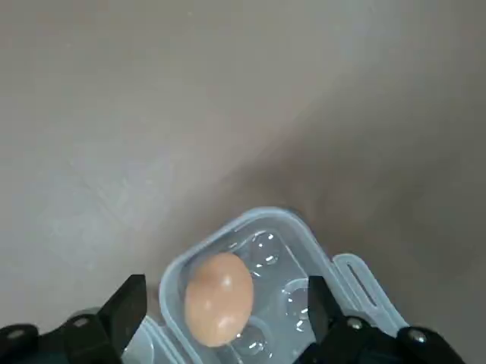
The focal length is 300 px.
Question: You're looking through the wrist camera. How would you move to aim straight at the egg at (x=218, y=299)?
Answer: left 0.8 cm, down 2.0 cm

Question: If we only count the gripper's forward direction, how far is the egg at (x=218, y=299) from the fingertips?
Answer: approximately 1.7 cm

